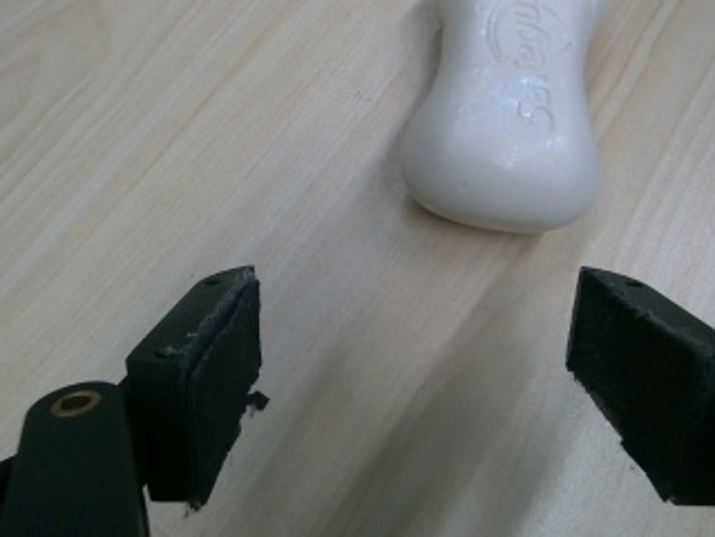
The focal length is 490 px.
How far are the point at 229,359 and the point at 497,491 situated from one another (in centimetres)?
8.1

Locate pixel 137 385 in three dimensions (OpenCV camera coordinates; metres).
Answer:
(-0.030, 0.016, 0.067)

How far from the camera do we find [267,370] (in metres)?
0.133

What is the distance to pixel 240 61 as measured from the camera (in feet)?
0.536

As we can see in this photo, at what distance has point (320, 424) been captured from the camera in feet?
0.420

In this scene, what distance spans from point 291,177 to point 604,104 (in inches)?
4.02

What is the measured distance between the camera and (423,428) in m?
0.126

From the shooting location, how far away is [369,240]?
0.466 feet

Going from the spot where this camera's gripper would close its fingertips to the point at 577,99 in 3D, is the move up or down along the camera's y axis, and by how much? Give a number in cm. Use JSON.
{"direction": "up", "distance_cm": 5.0}

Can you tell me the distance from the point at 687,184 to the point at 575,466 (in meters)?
0.090

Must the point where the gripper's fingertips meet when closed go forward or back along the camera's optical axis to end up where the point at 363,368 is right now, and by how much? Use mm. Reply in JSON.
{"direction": "forward", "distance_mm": 18}

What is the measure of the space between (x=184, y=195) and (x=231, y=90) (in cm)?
3.9

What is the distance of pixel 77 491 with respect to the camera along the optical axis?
51 mm

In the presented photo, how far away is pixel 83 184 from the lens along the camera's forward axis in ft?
0.500

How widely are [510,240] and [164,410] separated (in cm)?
10.5

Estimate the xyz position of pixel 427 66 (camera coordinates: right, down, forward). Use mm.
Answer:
(23, -67, 159)

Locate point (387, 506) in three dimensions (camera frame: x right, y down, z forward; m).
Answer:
(0.008, 0.060, 0.121)

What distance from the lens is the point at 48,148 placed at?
15.7cm

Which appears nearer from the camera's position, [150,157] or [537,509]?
[537,509]

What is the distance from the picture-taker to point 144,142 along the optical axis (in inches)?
6.13

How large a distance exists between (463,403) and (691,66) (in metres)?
0.134

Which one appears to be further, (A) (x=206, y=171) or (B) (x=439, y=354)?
(A) (x=206, y=171)

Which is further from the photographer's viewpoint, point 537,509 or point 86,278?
point 86,278

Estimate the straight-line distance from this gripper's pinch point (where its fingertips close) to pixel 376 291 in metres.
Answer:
0.026

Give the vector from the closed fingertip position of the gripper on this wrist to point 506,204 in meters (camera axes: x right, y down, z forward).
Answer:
(0.023, -0.023, 0.005)
